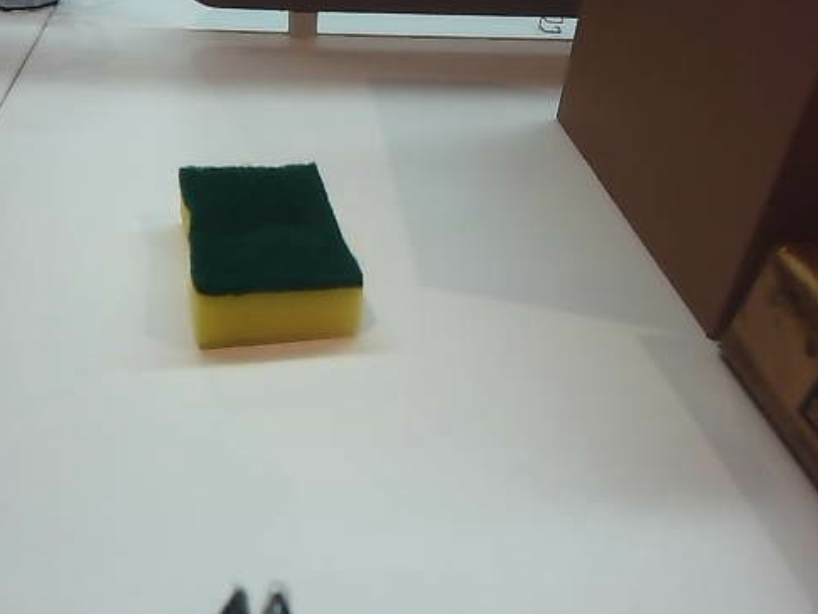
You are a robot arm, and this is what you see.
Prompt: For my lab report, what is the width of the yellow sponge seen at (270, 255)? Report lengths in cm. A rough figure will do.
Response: 7cm

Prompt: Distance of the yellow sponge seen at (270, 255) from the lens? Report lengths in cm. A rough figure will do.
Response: 32cm

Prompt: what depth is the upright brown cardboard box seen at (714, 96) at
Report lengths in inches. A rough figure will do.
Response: 13in

